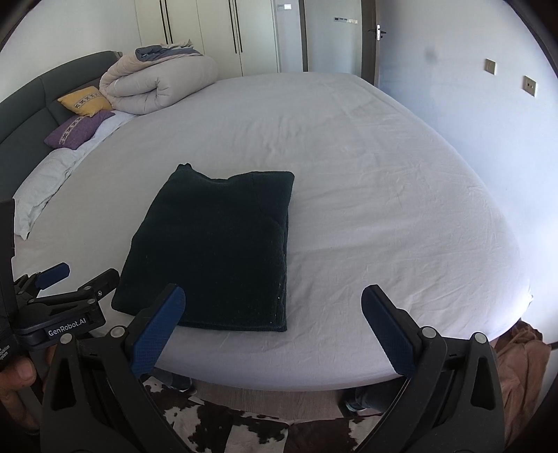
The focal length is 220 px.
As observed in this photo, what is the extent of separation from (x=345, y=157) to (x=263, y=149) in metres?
0.181

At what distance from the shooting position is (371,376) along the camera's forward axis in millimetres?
153

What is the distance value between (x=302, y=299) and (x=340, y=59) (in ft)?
11.487

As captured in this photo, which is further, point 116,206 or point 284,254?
point 116,206

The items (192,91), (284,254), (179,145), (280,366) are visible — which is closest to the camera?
(280,366)

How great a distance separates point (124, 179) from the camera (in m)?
0.480

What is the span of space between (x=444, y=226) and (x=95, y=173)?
3.172 feet

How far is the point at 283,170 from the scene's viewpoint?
0.394 metres

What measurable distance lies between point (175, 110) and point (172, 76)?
0.256 meters

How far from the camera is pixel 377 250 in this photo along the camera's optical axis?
244 millimetres

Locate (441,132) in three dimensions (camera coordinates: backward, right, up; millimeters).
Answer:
(-1090, 1255, 688)

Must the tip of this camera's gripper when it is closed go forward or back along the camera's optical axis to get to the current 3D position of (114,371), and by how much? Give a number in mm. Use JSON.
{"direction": "back", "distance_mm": 84}

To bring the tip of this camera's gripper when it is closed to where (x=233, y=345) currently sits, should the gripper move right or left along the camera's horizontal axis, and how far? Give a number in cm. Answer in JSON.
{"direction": "left", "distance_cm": 3.9}

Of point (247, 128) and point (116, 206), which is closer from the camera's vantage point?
point (116, 206)

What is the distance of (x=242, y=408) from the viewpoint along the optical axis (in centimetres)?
52.3

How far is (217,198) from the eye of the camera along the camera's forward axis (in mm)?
295

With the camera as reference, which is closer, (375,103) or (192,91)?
(375,103)

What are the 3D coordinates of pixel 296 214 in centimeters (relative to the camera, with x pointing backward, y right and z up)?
(-31.0, 3.7, 1.7)

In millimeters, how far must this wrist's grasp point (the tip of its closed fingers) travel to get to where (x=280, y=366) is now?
108

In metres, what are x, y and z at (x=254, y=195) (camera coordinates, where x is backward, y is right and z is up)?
(-0.291, -0.023, 0.042)

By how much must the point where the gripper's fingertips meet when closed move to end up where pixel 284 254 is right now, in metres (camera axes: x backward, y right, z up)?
(-0.110, 0.014, 0.004)

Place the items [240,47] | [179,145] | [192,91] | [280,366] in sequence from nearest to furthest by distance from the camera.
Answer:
[280,366] < [179,145] < [192,91] < [240,47]

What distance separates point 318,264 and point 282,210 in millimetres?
81

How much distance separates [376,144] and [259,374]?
0.491 metres

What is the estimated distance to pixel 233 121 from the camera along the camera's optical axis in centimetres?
60.7

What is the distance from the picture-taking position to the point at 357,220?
0.284m

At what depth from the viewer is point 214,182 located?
322 millimetres
